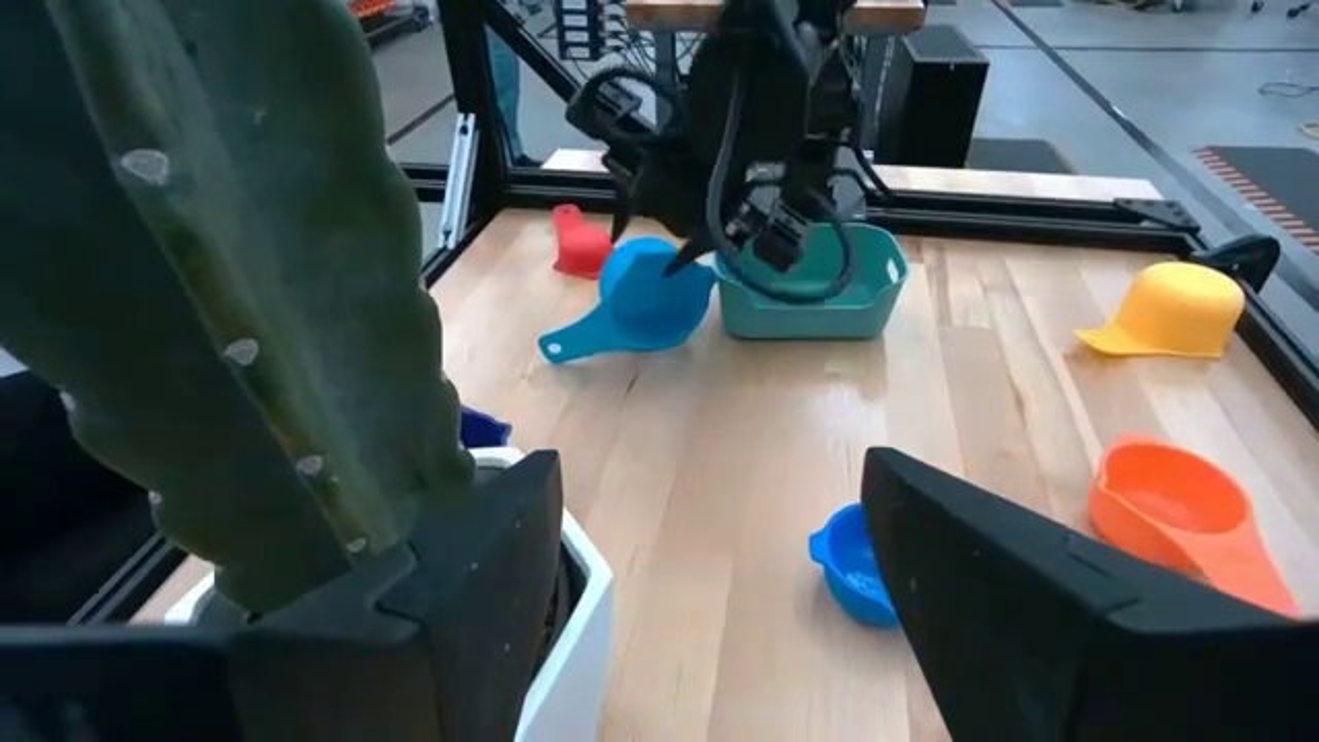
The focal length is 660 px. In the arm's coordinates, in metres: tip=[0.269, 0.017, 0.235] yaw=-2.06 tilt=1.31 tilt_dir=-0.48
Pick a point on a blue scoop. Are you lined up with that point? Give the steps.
Blue scoop: at (644, 320)
Going straight down, the gripper lands: below the image
Offset right in the image ≈ -0.028 m
Offset up in the image ≈ 0.384 m
Image right, in the arm's axes = (cos(yaw), sin(yaw)) = (cos(-2.06), sin(-2.06)) = (-0.470, -0.883)
Image up, in the arm's axes = (-sin(yaw), cos(yaw)) = (0.883, -0.470)
Move = offset right · image right + offset up · image up = -0.028 · (-0.470, -0.883) + 0.384 · (0.883, -0.470) = (0.352, -0.156) m
Goal = tip + move = (0.269, 0.017) + (0.352, -0.156) = (0.621, -0.139) m
Length of the move = √(0.352² + (-0.156)²) = 0.385 m
Lined up (within 0.02 m)? 0.385 ≥ 0.02, so no
